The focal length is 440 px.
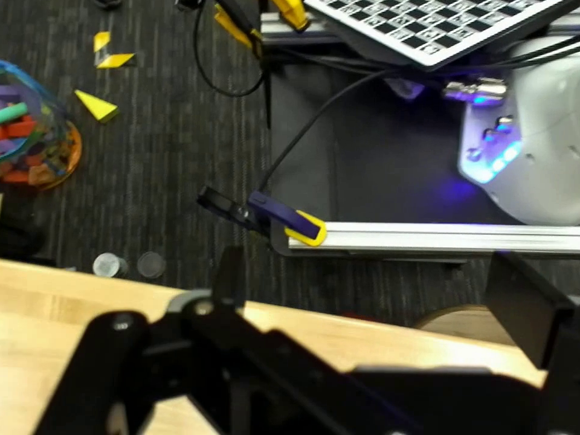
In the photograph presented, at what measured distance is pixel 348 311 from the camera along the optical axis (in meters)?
1.464

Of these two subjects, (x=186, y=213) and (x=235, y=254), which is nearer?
(x=235, y=254)

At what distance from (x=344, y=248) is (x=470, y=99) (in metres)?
0.211

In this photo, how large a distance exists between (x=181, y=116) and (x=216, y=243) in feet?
1.626

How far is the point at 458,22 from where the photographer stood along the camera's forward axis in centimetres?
43.4

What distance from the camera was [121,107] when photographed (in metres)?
1.640

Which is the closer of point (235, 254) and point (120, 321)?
point (120, 321)

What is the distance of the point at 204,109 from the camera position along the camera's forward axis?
163.2cm

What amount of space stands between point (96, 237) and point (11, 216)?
291mm

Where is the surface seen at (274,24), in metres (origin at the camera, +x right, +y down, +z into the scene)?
(-0.018, -0.230, 0.528)

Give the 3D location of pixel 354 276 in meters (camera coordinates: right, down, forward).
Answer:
(0.215, 0.197, 1.484)

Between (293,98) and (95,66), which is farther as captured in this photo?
(95,66)

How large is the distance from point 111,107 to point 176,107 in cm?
23.9

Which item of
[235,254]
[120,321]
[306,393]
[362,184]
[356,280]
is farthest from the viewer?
[356,280]

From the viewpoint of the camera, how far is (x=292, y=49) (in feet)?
1.778

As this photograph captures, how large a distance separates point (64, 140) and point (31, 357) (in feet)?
4.175

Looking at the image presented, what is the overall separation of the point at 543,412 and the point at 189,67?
1.761 meters

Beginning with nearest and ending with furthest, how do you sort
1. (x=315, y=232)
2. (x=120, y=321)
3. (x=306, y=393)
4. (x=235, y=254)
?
1. (x=306, y=393)
2. (x=120, y=321)
3. (x=235, y=254)
4. (x=315, y=232)

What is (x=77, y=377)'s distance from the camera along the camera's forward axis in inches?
3.42

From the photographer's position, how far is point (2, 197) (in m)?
1.460

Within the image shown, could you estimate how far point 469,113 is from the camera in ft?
1.652

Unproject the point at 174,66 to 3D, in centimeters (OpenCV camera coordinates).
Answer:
(-43.6, -57.3, 167.7)

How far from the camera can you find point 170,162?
1.578 metres
